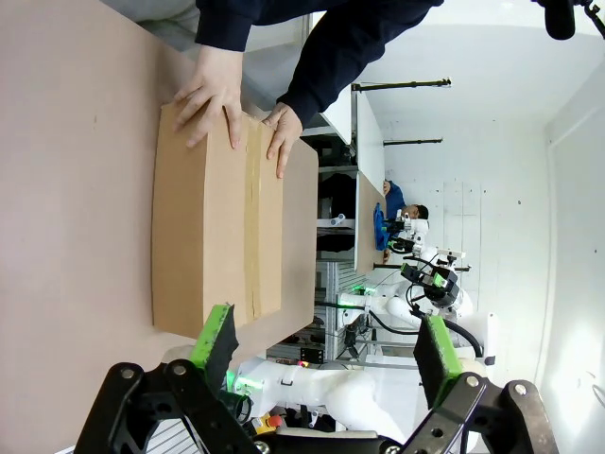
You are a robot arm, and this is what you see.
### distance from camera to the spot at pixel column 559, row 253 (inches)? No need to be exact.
I'd say 104 in.

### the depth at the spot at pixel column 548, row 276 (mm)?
It's 2798 mm away.

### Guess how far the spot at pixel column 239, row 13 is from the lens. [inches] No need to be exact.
16 in, roughly.

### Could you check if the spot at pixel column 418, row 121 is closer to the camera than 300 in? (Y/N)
Y.

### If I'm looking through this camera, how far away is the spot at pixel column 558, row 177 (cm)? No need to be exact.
Maybe 269 cm.

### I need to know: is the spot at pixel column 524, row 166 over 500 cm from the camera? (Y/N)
N.

